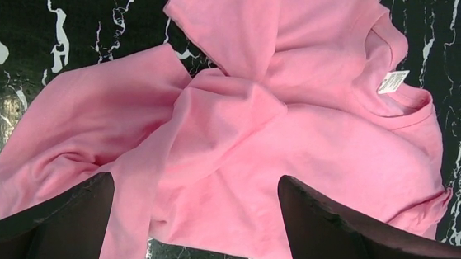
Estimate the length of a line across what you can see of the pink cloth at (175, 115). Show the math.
Actual size ≈ 38.7 cm
Endpoints: (6, 145), (382, 79)
Size in the image = √((382 − 6)² + (145 − 79)²) = 382 px
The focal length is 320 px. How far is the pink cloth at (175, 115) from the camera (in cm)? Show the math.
Distance = focal length × actual size / size in the image = 320 × 38.7 / 382 = 32.4 cm
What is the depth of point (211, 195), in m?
0.321
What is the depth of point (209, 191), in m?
0.318
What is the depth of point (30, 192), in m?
0.255
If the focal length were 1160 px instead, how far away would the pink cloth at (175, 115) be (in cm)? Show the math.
Distance = focal length × actual size / size in the image = 1160 × 38.7 / 382 = 117.5 cm
